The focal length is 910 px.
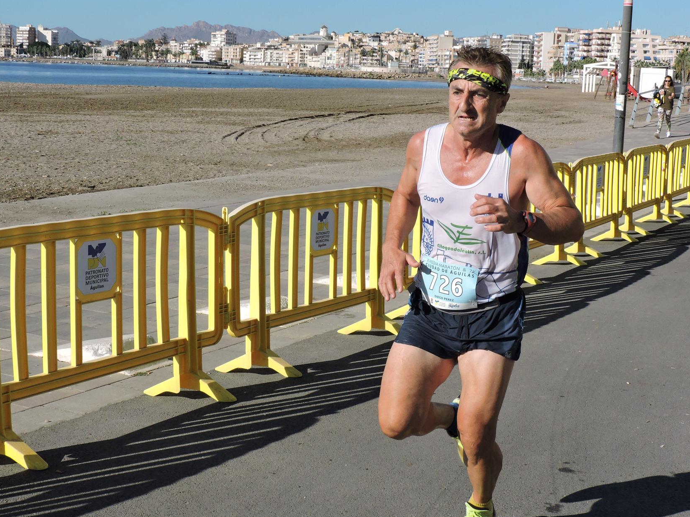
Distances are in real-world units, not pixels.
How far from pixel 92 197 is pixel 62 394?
8.53 meters

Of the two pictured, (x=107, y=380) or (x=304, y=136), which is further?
(x=304, y=136)

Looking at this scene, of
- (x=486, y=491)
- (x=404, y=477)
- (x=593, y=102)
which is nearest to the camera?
(x=486, y=491)

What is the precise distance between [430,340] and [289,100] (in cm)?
5339

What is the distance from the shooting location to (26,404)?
16.9ft

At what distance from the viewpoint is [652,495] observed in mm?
4144

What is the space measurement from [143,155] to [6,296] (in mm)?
15058

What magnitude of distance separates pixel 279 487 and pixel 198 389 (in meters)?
1.43

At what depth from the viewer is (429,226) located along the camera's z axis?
3568 millimetres

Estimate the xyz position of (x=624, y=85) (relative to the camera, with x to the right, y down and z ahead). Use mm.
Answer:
(4683, -2896, 15331)

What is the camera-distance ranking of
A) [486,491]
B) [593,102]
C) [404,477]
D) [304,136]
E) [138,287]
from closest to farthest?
[486,491]
[404,477]
[138,287]
[304,136]
[593,102]

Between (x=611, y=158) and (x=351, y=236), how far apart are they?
208 inches

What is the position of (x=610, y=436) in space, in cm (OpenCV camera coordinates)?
(140, 94, 485)

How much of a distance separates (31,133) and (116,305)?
23.4 meters

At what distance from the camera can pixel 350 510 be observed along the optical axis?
3906 mm

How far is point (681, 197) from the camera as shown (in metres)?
16.0

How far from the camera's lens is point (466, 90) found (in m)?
3.38

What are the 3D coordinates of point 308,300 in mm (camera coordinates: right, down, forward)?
(-259, 299, 6426)

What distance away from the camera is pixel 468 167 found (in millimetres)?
3445

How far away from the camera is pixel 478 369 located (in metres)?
3.40

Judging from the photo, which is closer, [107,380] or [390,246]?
[390,246]

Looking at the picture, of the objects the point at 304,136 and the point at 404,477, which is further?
the point at 304,136

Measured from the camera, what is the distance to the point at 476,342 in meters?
3.45
